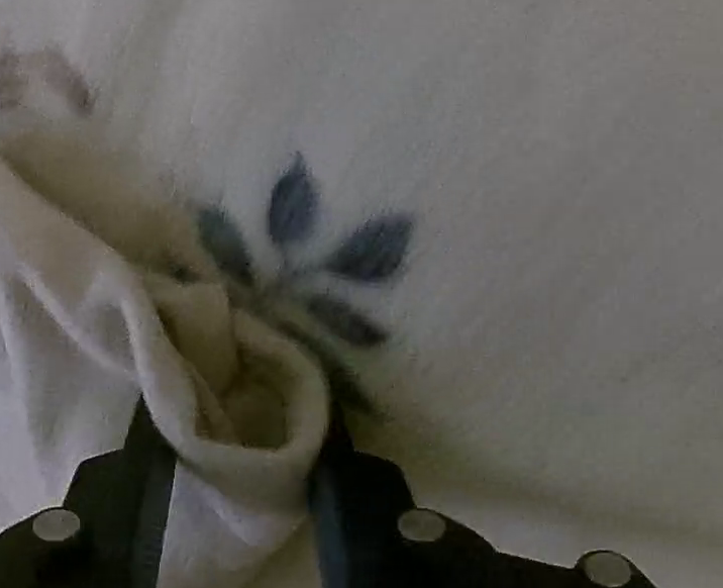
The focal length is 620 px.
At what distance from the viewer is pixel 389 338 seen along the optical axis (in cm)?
10.8

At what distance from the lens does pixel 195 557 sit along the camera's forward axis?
4.41 inches

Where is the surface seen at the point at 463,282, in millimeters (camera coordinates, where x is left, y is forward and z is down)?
(-16, 97, -2)

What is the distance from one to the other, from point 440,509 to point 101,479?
6.7 centimetres

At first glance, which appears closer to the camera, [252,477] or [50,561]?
[50,561]

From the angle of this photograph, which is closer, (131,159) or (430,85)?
(430,85)

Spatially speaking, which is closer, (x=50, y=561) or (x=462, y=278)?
(x=50, y=561)

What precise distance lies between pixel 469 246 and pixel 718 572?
0.081 metres

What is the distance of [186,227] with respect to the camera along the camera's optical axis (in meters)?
0.118

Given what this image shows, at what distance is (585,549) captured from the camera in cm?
10.7

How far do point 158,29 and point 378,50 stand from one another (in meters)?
0.045

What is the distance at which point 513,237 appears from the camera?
0.090 metres

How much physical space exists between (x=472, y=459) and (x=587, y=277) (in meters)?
0.041

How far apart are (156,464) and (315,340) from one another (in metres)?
0.039

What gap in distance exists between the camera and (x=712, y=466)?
8.9 centimetres

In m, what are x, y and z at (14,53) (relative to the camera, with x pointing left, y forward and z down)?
(0.080, 0.121, -0.056)

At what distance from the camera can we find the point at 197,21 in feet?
0.320

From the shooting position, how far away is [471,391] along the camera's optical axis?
10.5cm

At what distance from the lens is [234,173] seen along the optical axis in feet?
0.354

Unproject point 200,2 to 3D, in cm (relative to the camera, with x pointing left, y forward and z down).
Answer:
(2.6, 9.5, -5.0)

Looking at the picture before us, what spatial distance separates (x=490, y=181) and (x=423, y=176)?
0.010 m
